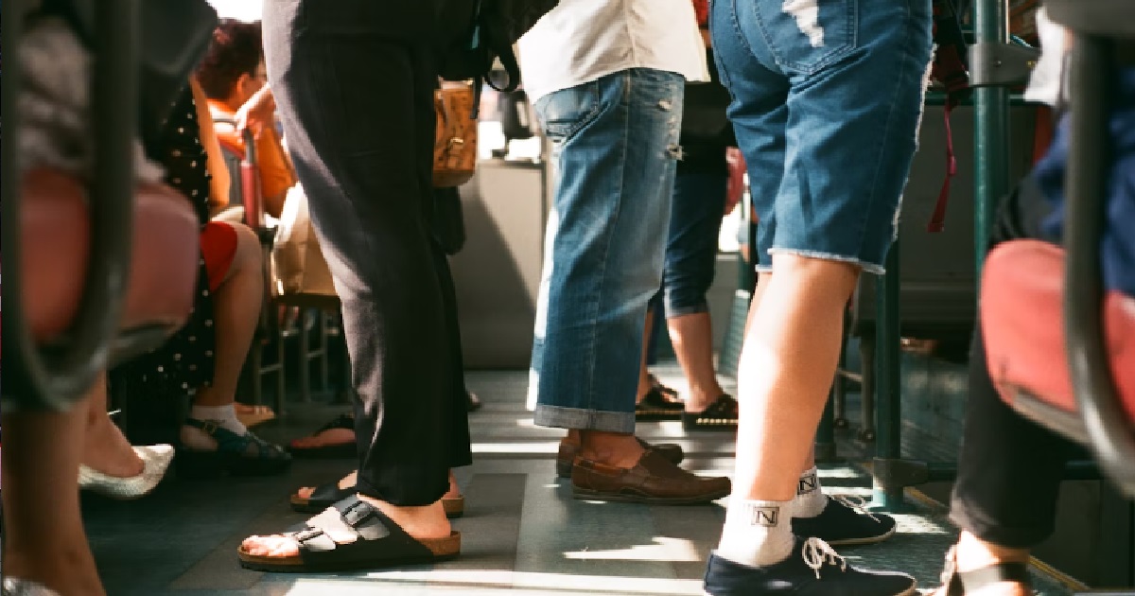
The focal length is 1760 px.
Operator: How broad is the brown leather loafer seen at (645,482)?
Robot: 0.08 m
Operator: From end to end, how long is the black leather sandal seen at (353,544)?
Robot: 0.28 m
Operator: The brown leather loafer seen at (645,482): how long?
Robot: 0.24 m
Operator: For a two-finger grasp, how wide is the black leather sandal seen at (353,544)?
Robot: 0.09 m
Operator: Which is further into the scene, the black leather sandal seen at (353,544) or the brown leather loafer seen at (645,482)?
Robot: the brown leather loafer
